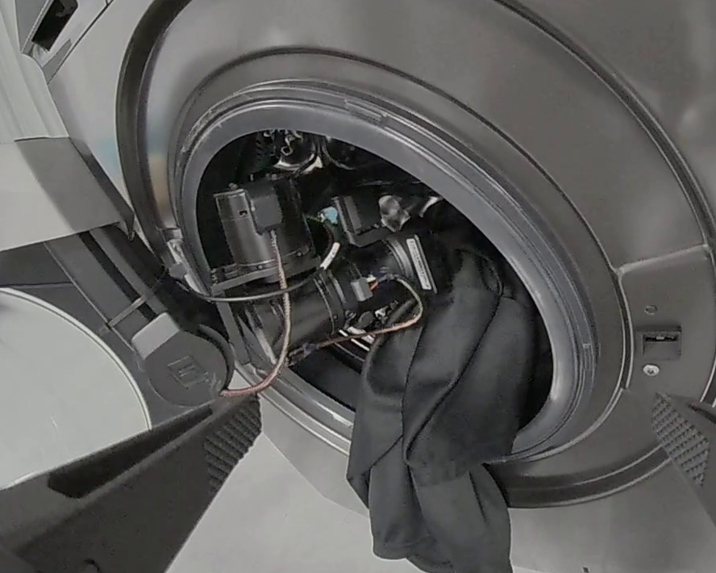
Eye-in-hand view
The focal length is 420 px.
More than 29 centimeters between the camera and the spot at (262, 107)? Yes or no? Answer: No.
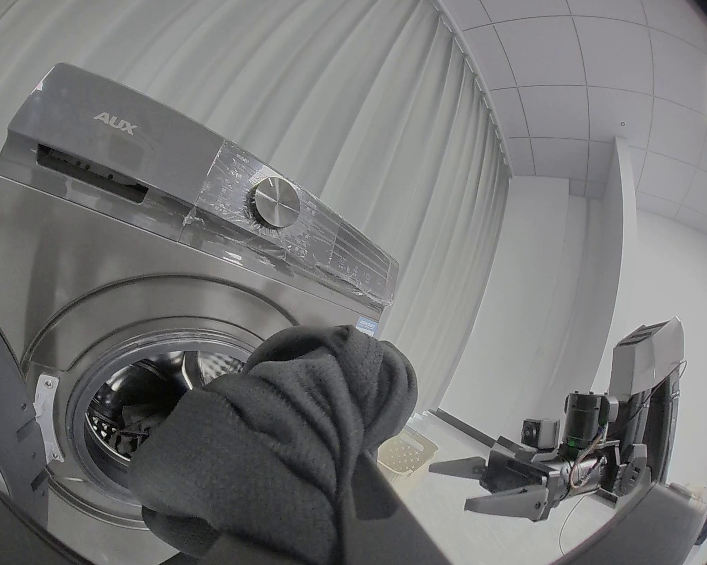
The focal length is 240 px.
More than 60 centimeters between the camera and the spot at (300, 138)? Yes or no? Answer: Yes.
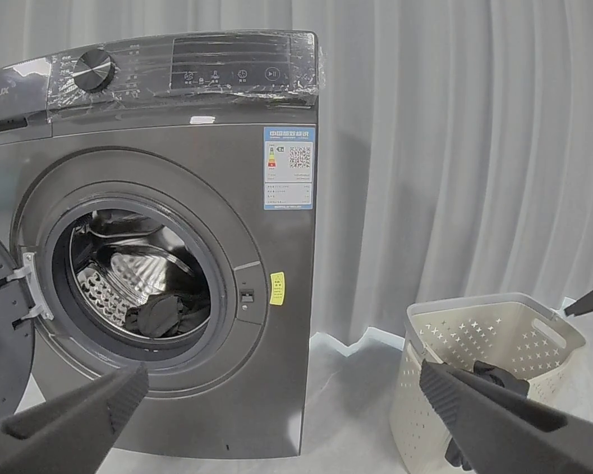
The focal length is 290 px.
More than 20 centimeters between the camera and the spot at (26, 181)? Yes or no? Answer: Yes.
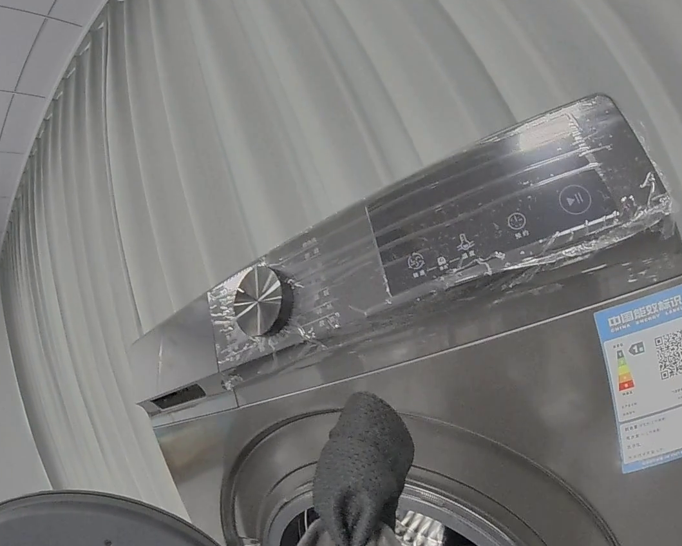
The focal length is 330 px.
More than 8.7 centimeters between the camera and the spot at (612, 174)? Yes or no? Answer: Yes.
